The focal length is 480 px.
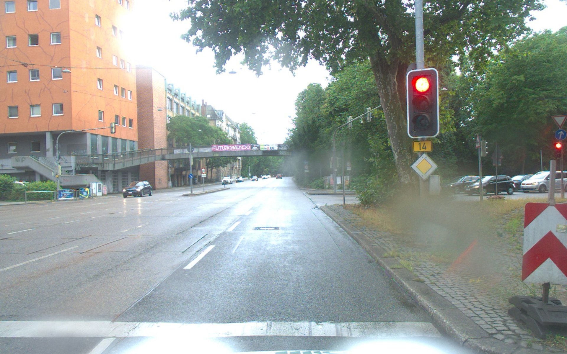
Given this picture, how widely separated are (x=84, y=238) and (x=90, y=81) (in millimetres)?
51718

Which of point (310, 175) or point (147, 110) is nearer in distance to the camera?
point (310, 175)

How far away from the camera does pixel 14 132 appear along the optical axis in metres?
56.1

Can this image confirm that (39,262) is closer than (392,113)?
Yes

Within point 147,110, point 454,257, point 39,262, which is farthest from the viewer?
point 147,110

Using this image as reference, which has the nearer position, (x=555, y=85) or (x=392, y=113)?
(x=392, y=113)

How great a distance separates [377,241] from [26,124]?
56425mm

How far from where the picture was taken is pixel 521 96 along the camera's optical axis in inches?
2209

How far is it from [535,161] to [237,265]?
63.0 meters

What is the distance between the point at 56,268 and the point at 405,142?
17.3 meters

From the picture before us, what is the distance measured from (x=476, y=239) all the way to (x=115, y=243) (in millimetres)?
8229

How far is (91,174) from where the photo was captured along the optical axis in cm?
5867

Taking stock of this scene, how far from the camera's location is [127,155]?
226 feet

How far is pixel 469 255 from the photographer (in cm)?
811

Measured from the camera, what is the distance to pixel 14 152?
59720 mm

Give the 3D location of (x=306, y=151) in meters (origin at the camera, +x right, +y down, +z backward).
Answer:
(2.44, -2.88, -63.49)

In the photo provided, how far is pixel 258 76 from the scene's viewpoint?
84.2ft

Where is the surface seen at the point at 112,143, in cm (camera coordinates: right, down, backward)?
(-2371, -392, -6449)

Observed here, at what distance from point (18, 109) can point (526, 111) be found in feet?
193

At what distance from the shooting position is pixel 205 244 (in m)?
11.3

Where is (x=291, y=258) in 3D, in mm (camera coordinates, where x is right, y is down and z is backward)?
(53, 1532, -9040)

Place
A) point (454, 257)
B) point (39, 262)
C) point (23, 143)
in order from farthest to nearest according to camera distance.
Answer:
point (23, 143) → point (39, 262) → point (454, 257)

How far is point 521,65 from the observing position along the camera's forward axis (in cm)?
5771
